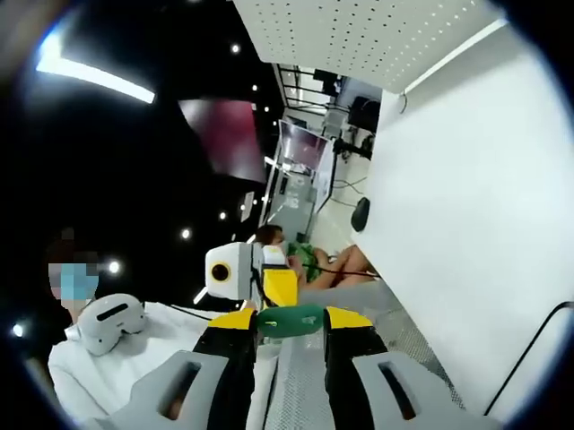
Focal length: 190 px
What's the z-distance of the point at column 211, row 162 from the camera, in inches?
approx. 39.9 inches
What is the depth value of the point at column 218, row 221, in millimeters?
approx. 4138 millimeters
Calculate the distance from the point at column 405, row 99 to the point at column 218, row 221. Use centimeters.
approx. 428.6 centimeters
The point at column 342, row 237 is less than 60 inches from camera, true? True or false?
false
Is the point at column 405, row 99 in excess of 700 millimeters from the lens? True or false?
false
